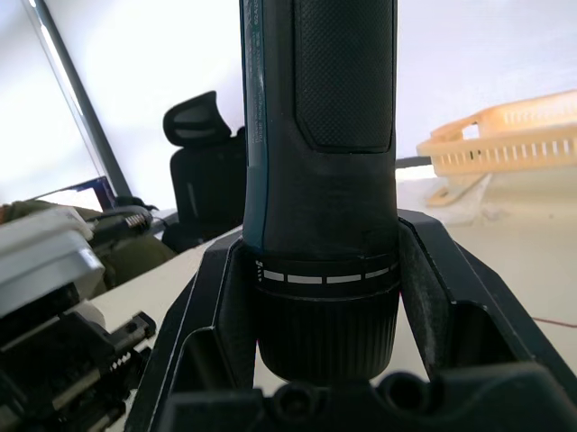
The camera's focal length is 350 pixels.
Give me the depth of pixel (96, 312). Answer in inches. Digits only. 5.8
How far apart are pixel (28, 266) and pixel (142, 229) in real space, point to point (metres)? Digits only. 0.049
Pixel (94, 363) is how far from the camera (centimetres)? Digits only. 13.2
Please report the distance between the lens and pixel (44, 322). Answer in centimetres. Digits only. 12.9
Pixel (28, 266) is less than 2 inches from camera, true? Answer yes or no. No
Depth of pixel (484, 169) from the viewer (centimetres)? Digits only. 45.5
